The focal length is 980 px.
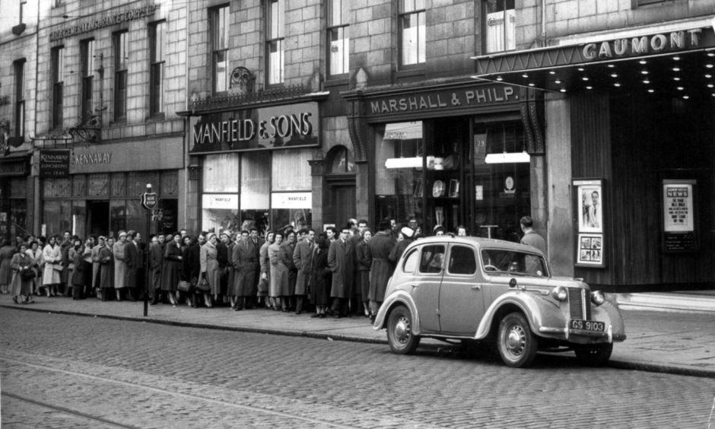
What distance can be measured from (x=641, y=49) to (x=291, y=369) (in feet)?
26.8

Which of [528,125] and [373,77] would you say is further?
[373,77]

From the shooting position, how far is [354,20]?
25797mm

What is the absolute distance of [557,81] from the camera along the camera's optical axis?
1958 centimetres

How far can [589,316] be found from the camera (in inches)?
527

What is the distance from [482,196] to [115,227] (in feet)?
53.5

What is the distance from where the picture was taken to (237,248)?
24.4 m

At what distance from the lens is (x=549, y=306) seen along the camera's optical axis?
43.4ft

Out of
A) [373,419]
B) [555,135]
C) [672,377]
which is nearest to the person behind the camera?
[373,419]

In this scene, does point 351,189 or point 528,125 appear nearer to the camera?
point 528,125

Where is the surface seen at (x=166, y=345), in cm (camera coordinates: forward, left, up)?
(1673, 325, -224)

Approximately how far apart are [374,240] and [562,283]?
7.48 meters

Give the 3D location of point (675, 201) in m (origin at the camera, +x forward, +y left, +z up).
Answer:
(20.58, -6.67, 0.28)

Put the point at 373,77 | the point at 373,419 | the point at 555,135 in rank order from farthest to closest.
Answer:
1. the point at 373,77
2. the point at 555,135
3. the point at 373,419

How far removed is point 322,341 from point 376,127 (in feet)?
29.7

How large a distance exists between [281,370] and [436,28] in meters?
12.6

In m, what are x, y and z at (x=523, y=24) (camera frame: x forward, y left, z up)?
(21.73, -3.69, 4.21)

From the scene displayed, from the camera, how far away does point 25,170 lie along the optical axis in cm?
3897

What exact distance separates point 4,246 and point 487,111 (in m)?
18.0

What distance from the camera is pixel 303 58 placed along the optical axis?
27.2 meters

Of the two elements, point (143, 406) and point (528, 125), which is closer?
point (143, 406)

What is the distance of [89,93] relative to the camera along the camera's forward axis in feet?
119

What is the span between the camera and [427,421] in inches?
369
